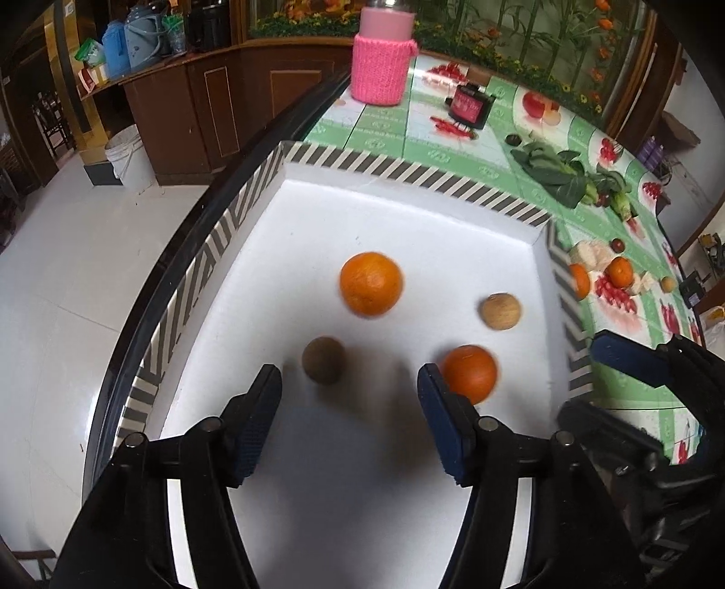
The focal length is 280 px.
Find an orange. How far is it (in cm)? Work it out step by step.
Pixel: (371, 281)
Endpoints: (353, 257), (388, 310)
Size in pixels = √((388 - 353)² + (310 - 257)²) = 64 px
Actual size ≈ 3.3 cm
Depth = focal length × actual size / size in pixels = 280 × 3.3 / 64 = 14.4 cm
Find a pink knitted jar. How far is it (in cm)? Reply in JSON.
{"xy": [381, 62], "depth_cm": 25.6}
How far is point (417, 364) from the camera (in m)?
0.144
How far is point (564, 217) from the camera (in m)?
0.238
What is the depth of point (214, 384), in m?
0.128
